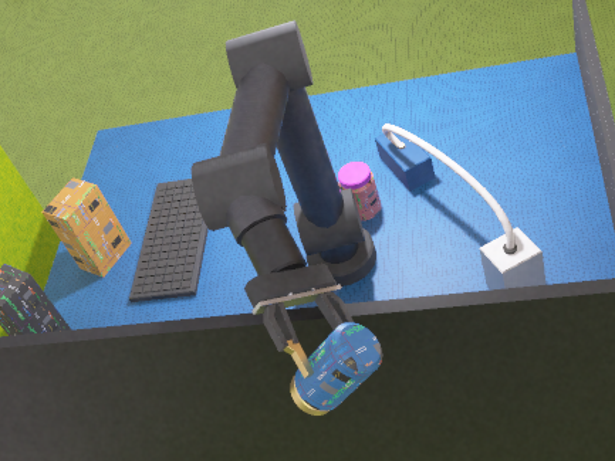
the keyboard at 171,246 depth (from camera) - 1.72 meters
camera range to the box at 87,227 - 1.66 meters
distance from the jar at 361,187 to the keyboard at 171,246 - 0.39 meters
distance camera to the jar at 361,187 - 1.60 meters
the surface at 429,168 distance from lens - 1.66 meters
